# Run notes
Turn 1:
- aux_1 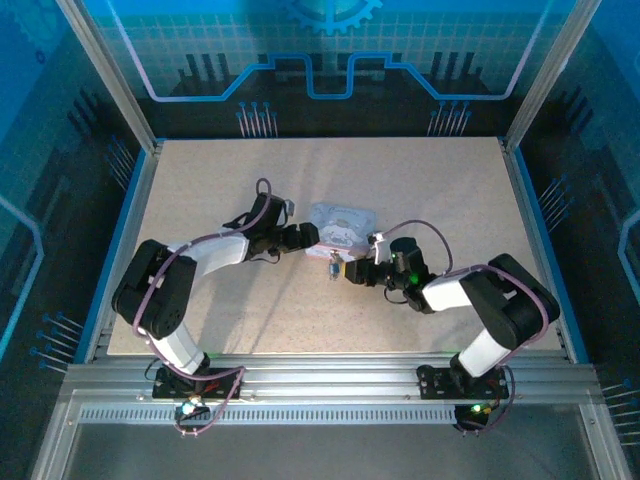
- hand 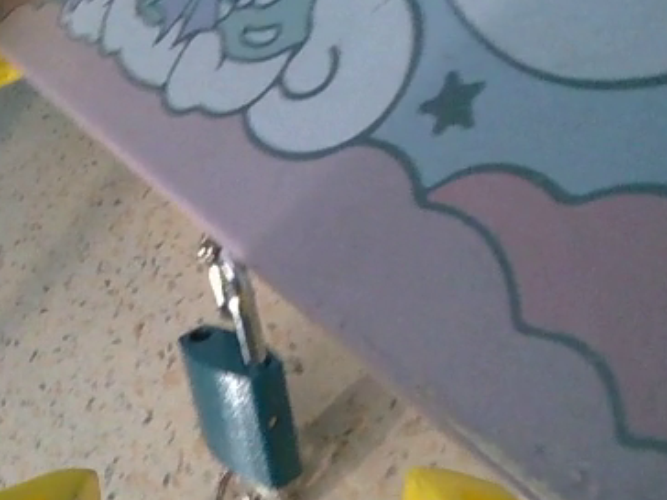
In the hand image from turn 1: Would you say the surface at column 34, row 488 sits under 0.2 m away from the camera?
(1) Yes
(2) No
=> 1
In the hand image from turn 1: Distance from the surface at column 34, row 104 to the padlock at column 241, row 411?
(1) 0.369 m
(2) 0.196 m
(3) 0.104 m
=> 2
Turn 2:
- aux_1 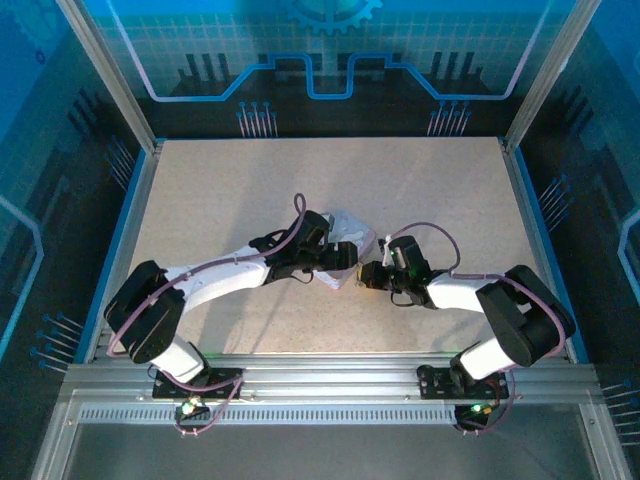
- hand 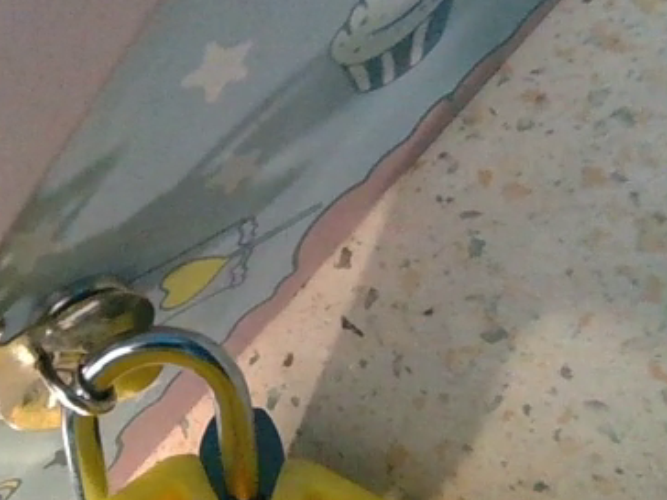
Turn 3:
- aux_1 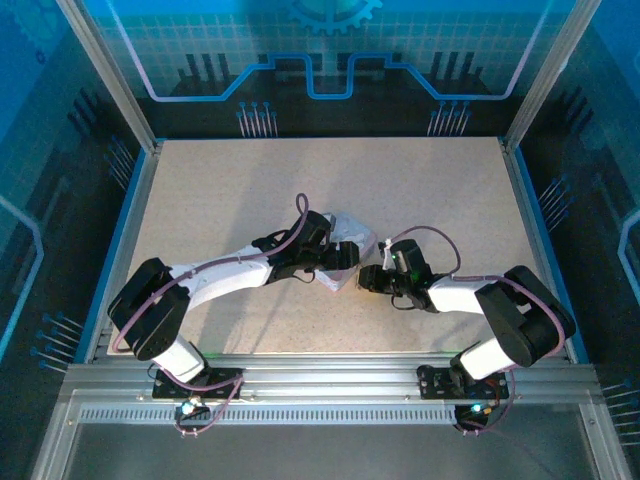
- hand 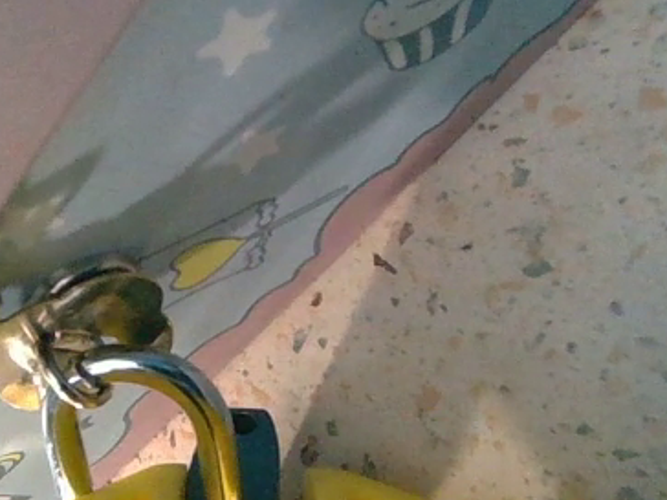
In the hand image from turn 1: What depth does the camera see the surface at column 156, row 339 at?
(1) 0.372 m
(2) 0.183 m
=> 2
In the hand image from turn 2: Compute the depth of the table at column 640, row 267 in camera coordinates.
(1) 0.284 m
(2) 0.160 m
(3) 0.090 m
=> 3
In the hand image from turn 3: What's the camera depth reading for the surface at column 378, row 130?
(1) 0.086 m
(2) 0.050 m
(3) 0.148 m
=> 1
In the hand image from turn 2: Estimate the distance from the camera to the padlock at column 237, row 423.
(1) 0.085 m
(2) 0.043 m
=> 1
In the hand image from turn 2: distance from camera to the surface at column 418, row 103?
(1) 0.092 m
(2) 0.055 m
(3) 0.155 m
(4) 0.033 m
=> 1
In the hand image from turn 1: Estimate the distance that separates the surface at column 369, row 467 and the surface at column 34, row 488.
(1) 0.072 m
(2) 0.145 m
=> 1
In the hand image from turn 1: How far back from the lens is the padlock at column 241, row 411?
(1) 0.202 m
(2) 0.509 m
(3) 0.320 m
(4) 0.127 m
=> 4
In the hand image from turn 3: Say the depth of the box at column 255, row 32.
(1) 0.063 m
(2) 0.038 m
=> 1
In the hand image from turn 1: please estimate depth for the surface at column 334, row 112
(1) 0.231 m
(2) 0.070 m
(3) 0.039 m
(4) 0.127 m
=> 2
